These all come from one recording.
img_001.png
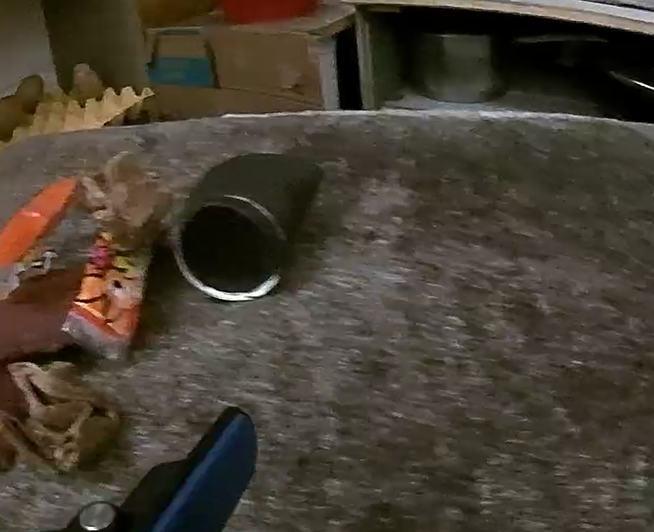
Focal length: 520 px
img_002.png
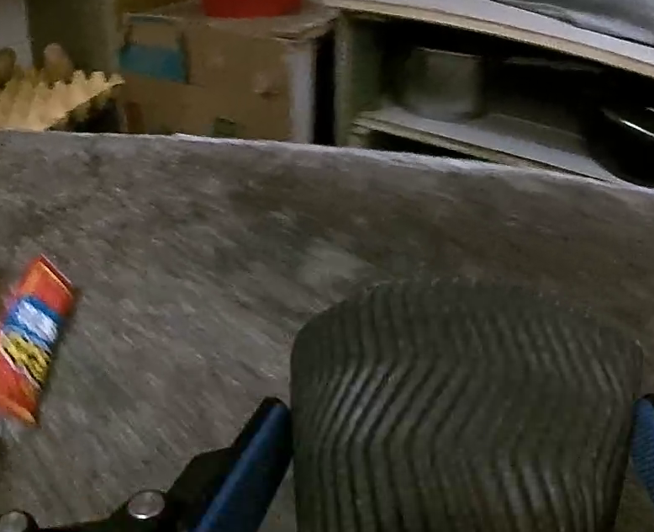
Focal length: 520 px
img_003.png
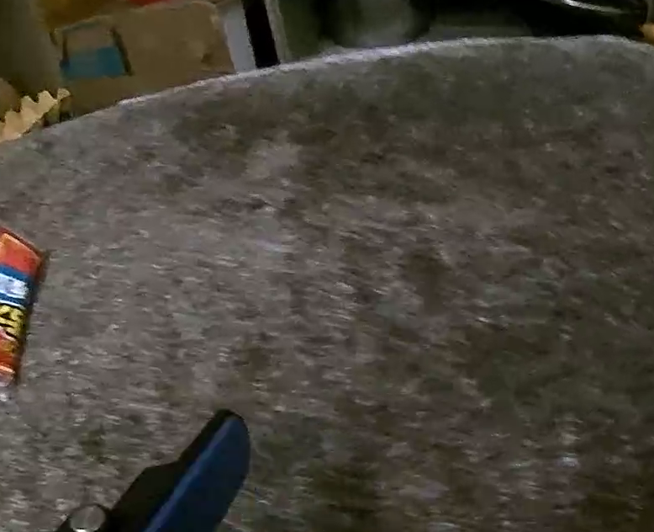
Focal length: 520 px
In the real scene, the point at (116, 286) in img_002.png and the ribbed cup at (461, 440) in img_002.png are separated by 25.9 cm, point to point.
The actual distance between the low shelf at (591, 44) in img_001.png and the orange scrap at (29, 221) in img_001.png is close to 82.1 cm.
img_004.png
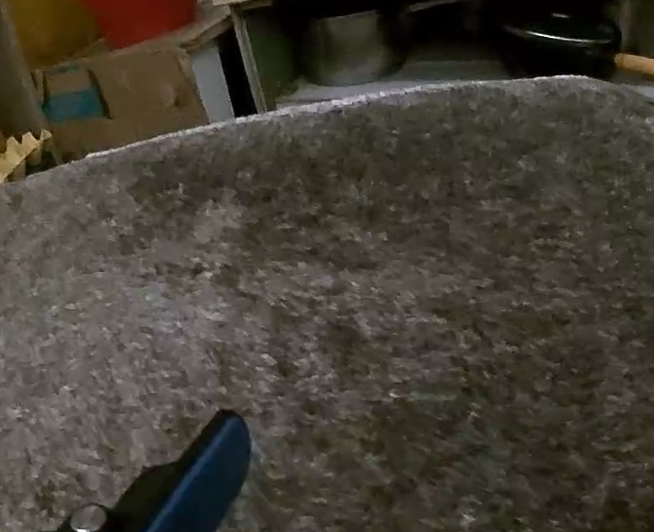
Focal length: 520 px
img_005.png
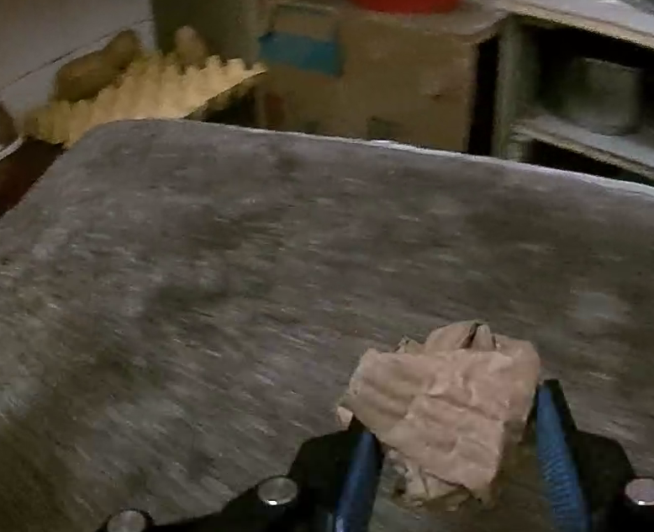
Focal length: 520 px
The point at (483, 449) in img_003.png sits 14.7 cm from the camera.
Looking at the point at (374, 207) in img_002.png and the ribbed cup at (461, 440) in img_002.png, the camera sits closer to the ribbed cup at (461, 440) in img_002.png.
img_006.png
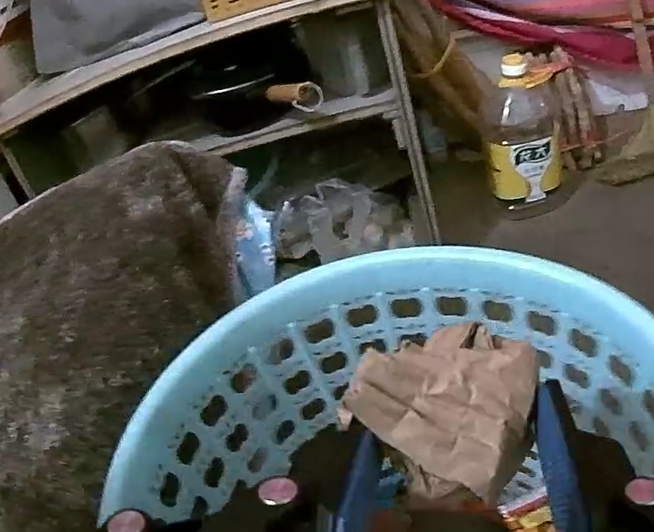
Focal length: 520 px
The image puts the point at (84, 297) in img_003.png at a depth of 24.9 cm.
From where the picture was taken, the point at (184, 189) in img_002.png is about 35.3 cm away.
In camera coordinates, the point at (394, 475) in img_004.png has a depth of 16.4 cm.
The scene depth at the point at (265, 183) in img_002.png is 35.4 cm.
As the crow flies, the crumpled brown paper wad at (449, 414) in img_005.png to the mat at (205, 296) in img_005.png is 20.3 cm.
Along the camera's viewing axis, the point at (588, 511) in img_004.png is 13.3 cm out.
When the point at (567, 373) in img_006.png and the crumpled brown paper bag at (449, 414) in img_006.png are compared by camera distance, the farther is the point at (567, 373) in img_006.png.
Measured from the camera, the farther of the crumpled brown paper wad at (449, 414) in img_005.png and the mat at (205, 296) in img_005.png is the mat.
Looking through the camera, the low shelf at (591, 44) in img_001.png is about 71.0 cm away.
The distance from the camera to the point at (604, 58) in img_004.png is 58.0 cm.
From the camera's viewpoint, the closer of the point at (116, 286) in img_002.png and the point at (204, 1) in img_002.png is the point at (116, 286) in img_002.png.
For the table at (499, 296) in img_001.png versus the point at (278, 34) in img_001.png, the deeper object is the point at (278, 34) in img_001.png.
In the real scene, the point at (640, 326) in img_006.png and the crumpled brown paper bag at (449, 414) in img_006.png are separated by 12.1 cm, point to point.
